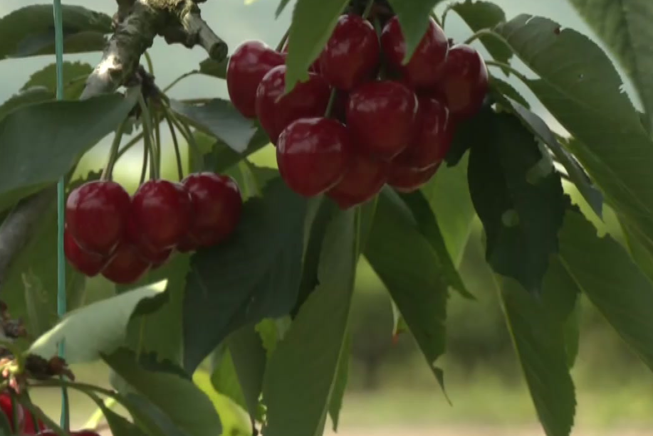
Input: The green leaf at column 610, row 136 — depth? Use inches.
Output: 25.1 in
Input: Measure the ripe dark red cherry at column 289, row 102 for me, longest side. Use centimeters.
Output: 2.6 cm
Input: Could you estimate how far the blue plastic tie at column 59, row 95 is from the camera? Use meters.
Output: 0.713 m
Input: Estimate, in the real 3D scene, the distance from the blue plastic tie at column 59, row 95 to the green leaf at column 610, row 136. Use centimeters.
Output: 19.0 cm
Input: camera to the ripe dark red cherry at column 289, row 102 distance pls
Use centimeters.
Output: 68.3 cm
